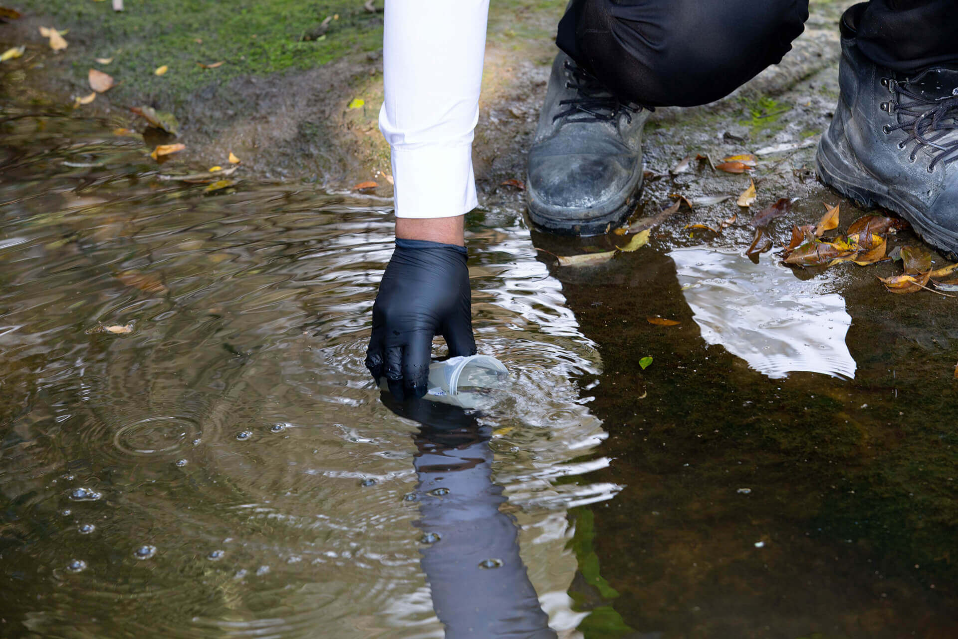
Q: Is the gray hiking boot seen at (584, 156) further back in the scene than the point at (3, 331)?
A: Yes.
Q: For the log: distance between the boot sole seen at (581, 225) and the black nitrile glove seen at (419, 314) (metres)? Tell me briefly.
A: Approximately 0.42m.
Q: Tell me by how much the boot sole seen at (581, 225) is farther from the camera than the black nitrile glove seen at (419, 314). I need it in metres. Answer in a sentence.
A: It's 0.36m farther away.
Q: Is the point at (623, 189) out past 3m from the camera?
A: No.
Q: What's the as-the-crow-flies distance from the gray hiking boot seen at (584, 156) to the water sample container seen at (463, 379) (metres)? Tell me briefly.
A: Roughly 0.46m.
Q: Between the point at (416, 510) and the point at (623, 189), how far is it (metres)? Answer in a sentence.
A: I get 0.61m.
Q: Estimate the distance between the camera and the water sample container seen at (463, 379). I need it in metres. Tell me briefly.
A: Estimated at 1.04m.
Q: Now determine: the point at (416, 510) or the point at (903, 76), which is farther from the camera? Answer in a sentence.
A: The point at (903, 76) is more distant.
